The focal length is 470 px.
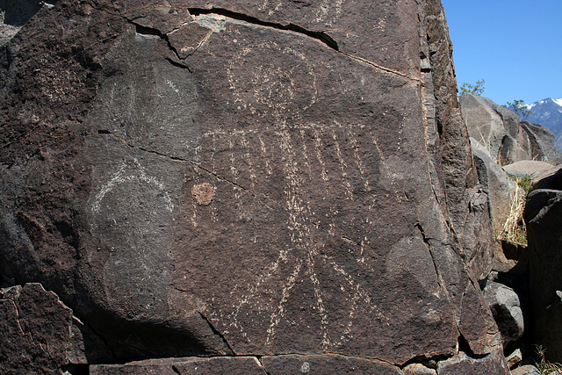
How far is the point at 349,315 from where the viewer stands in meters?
1.68

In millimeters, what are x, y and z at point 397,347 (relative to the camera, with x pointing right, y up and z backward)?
(418, -574, -1691)

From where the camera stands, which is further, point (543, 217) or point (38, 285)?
point (543, 217)

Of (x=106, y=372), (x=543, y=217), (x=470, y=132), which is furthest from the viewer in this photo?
(x=470, y=132)

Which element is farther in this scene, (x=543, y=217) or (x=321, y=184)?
(x=543, y=217)

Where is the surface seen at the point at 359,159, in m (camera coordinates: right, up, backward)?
(0.29, 0.10, -1.74)

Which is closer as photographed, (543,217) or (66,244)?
(66,244)

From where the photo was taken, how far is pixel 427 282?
5.65 ft

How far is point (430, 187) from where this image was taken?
1.78 metres

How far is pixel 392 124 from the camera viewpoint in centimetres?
177

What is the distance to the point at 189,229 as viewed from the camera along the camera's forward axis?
65.0 inches

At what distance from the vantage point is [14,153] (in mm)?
1842

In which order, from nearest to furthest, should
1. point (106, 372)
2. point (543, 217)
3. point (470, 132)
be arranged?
point (106, 372) < point (543, 217) < point (470, 132)

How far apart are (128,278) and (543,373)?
2.16 m

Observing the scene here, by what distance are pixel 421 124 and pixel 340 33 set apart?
1.54 ft

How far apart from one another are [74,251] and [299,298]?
817 millimetres

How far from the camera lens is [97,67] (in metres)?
1.76

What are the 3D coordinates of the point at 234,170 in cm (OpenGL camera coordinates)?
(-17, 6, -170)

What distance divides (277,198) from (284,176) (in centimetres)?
8

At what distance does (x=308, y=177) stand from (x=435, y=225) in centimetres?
51

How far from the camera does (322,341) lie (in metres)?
1.67

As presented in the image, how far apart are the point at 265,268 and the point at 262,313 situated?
158mm

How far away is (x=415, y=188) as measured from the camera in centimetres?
176
